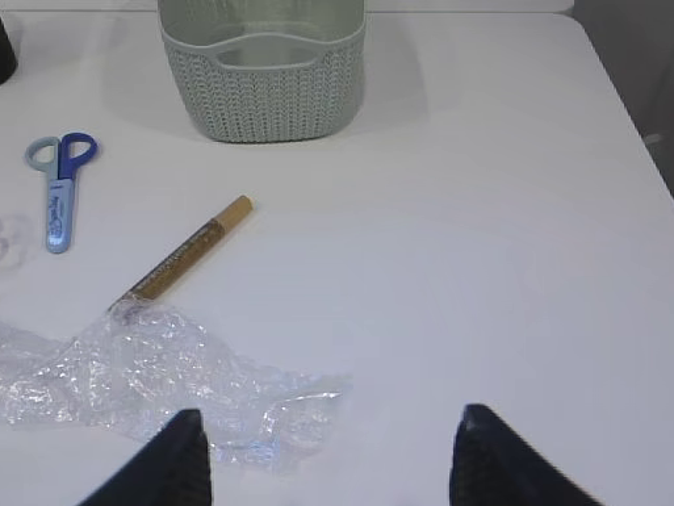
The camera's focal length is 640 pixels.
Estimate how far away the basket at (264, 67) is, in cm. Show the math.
True span ≈ 14.1 cm
Opposite edges: (172, 71), (363, 71)
Span in pixels = 363 - 172 = 191 px
Distance = focal length * true span / span in pixels = 640 * 14.1 / 191 = 47.2 cm
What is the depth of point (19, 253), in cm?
44.7
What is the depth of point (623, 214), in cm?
48.1
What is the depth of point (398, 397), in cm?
38.2
